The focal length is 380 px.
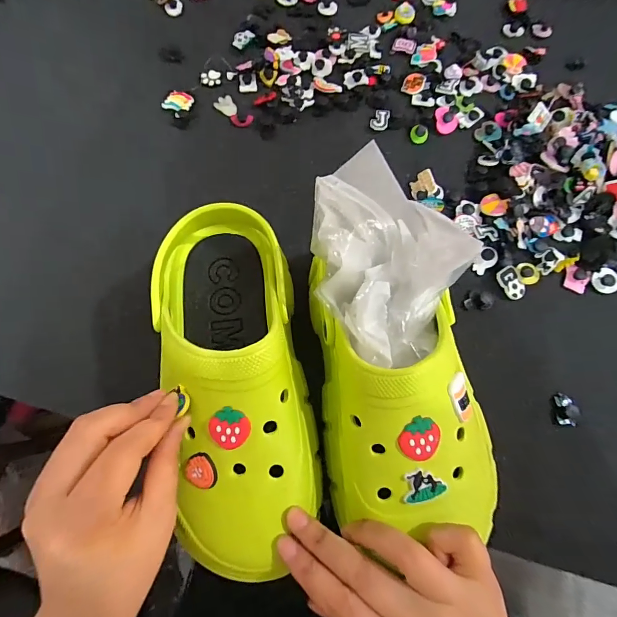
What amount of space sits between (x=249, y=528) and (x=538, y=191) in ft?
1.293

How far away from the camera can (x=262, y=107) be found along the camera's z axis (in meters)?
0.423

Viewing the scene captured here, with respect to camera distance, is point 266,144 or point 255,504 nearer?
point 255,504

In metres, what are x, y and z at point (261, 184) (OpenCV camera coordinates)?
(-0.050, -0.133, 0.404)

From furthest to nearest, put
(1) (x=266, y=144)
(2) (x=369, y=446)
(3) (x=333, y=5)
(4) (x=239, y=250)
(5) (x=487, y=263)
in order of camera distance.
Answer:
(3) (x=333, y=5) → (1) (x=266, y=144) → (5) (x=487, y=263) → (4) (x=239, y=250) → (2) (x=369, y=446)

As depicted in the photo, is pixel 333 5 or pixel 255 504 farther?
pixel 333 5

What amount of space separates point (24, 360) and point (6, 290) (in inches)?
3.34

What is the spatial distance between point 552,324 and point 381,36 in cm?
38.5

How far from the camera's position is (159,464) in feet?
0.708

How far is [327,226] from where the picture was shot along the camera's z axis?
249mm

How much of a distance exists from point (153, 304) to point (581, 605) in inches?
23.73

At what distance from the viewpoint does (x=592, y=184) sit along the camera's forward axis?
365 mm

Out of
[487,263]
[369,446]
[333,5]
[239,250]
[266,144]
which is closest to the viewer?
[369,446]

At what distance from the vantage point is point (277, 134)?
1.358ft

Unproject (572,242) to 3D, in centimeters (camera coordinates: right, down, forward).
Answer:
(25.9, -6.5, 36.9)

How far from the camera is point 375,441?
0.738 feet

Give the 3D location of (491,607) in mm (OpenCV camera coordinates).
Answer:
(98, 160, 201)

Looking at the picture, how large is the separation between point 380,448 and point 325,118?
13.96 inches

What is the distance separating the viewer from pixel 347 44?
0.449 meters

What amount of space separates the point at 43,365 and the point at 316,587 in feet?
0.954

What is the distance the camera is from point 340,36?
45.1 cm

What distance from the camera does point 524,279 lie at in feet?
1.158

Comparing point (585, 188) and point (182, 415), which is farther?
point (585, 188)
